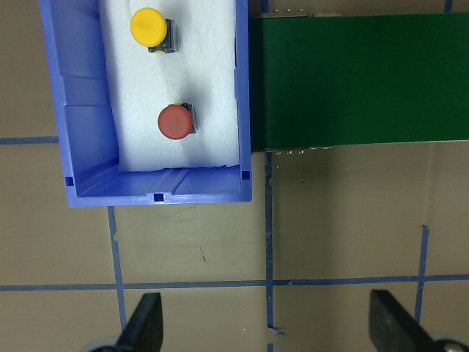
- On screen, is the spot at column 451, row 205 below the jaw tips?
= no
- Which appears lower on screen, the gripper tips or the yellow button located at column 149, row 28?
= the gripper tips
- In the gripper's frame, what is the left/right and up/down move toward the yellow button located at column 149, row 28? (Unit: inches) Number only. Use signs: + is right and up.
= [-4.2, 7.5]
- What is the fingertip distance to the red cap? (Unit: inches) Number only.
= 10.2
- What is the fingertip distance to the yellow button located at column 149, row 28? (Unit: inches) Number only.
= 12.1
